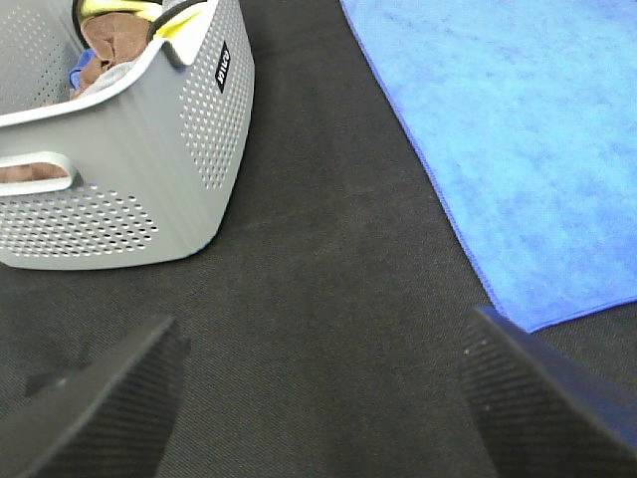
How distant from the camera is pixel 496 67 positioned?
22.17 inches

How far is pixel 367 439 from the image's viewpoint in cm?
33.5

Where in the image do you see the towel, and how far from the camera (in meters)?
[528,128], 0.495 meters

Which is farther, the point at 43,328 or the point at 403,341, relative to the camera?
the point at 43,328

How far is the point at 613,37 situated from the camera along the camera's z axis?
0.56 metres

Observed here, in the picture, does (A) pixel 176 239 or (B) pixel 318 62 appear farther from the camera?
(B) pixel 318 62

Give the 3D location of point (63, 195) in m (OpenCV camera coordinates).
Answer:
(-0.192, -0.016, 0.376)

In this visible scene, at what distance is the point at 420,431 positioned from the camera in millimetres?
334

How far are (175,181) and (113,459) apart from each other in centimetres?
31.9

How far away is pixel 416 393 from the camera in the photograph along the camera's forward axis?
0.35 metres

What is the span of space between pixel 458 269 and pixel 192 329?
226 mm

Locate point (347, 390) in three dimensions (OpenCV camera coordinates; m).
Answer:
(0.023, 0.126, 0.358)

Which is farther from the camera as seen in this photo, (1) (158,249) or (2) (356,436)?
(1) (158,249)

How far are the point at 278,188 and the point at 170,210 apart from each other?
0.13 metres

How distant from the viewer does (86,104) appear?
0.31 metres

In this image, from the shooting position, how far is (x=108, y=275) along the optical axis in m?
0.46

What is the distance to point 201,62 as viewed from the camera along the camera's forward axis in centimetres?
41.7

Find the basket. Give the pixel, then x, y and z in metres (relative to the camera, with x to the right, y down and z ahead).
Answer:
(139, 189), at (-0.134, -0.021, 0.374)

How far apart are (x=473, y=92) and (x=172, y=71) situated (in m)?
0.33
